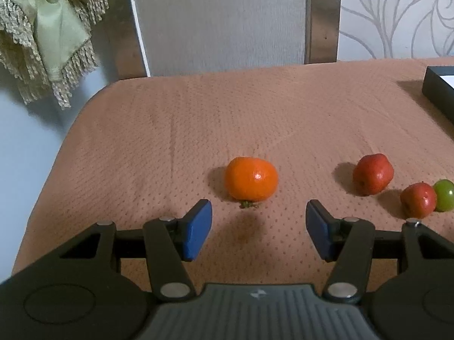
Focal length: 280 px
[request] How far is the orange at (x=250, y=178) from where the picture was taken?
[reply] 8.2 in
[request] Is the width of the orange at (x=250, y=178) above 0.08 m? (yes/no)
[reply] no
